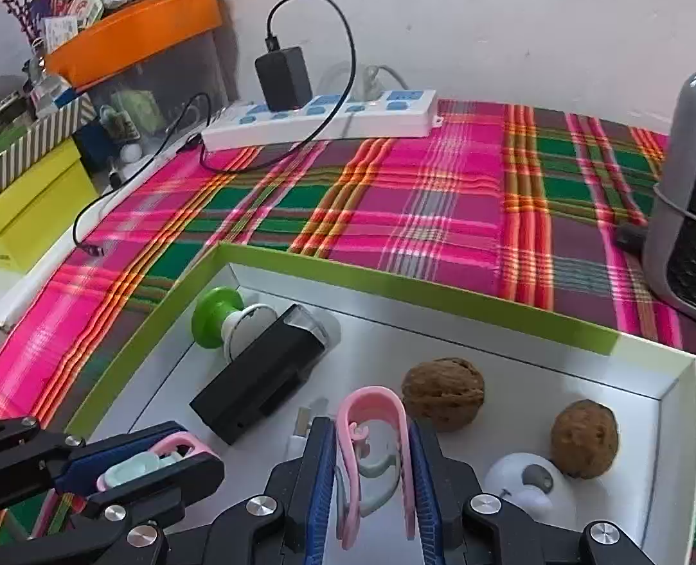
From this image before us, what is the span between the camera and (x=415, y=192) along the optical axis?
27.5 centimetres

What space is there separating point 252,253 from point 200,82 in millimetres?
449

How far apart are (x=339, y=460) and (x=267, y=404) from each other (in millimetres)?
56

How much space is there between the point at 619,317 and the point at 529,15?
371mm

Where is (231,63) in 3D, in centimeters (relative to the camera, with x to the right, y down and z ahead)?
(-18.6, -35.4, 54.6)

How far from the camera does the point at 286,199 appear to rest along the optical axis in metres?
0.297

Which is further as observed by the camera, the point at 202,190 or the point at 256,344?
the point at 202,190

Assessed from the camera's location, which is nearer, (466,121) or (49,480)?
(49,480)

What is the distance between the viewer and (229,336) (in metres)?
0.165

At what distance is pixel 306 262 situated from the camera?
0.186m

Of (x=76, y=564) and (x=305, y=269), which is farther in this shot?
(x=305, y=269)

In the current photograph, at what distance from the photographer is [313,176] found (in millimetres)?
320

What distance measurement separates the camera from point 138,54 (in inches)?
14.89

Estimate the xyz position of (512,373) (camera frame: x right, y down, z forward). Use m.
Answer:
(0.071, 0.038, 0.158)

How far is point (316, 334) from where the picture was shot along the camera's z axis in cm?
16.8

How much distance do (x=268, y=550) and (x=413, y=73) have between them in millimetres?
514

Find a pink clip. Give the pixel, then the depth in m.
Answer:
(363,413), 0.120 m

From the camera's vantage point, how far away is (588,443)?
109 millimetres
